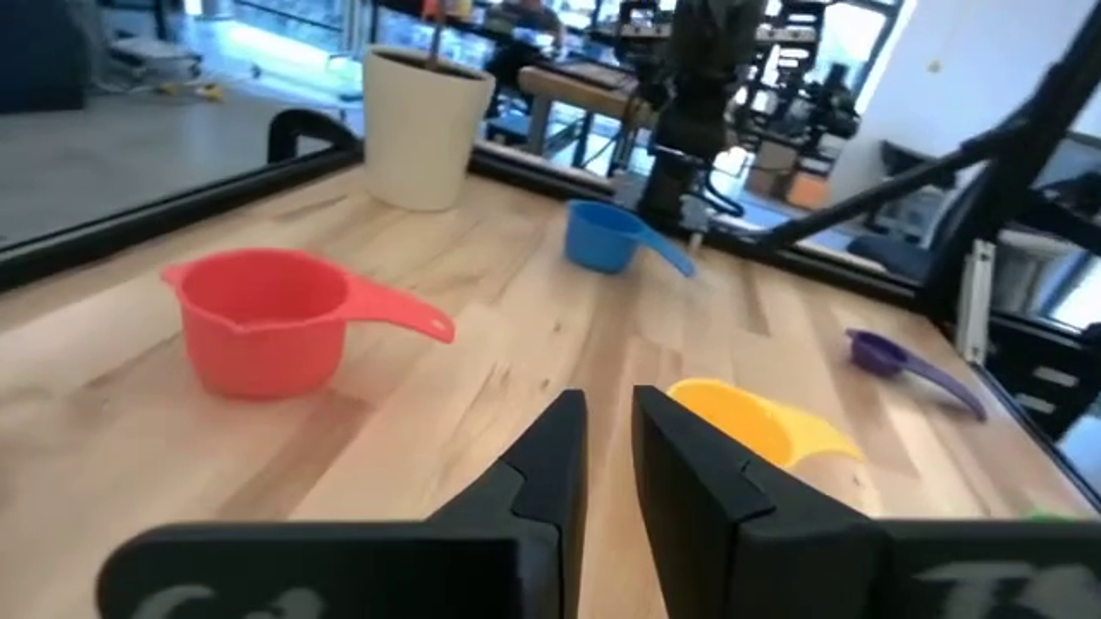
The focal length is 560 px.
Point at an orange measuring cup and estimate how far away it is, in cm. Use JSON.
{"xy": [785, 435], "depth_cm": 32.7}
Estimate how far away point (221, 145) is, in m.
2.94
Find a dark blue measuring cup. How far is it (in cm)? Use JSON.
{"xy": [609, 222], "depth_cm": 60.3}
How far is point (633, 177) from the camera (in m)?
0.79
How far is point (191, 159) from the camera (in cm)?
268.6
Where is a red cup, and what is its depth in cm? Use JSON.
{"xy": [269, 300], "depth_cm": 33.9}
